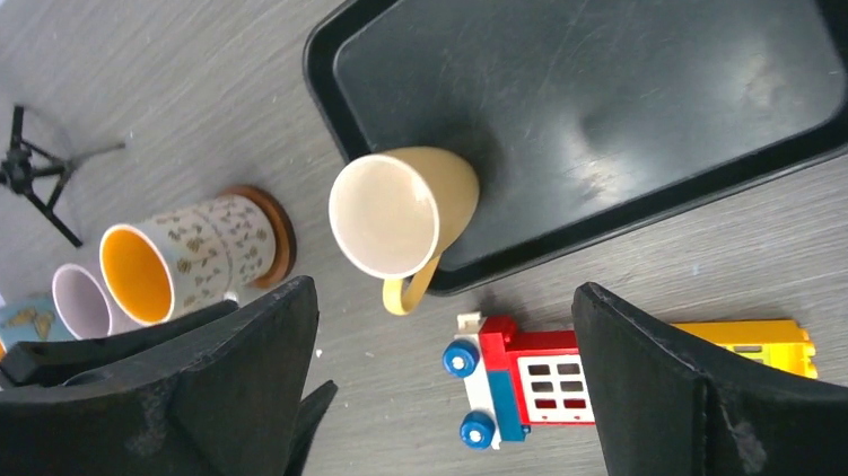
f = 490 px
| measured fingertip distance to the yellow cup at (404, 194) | 0.189m. |
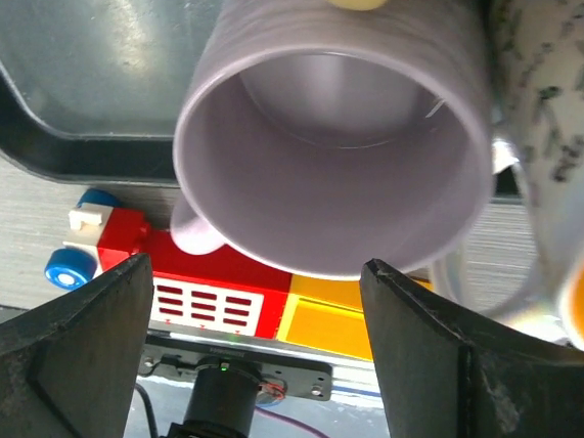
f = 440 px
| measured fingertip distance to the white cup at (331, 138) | 0.096m. |
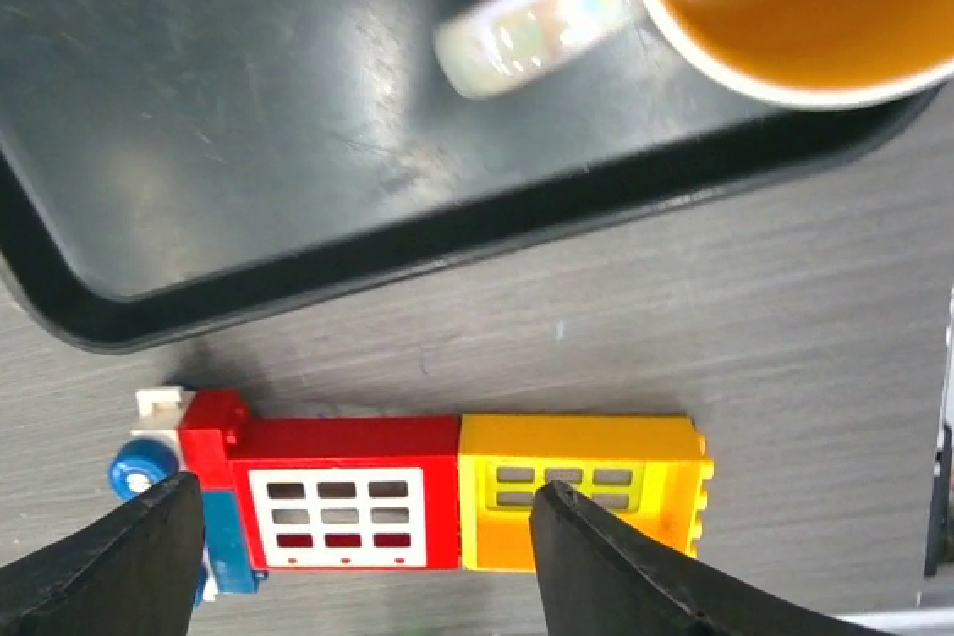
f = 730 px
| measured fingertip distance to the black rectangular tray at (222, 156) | 0.186m. |
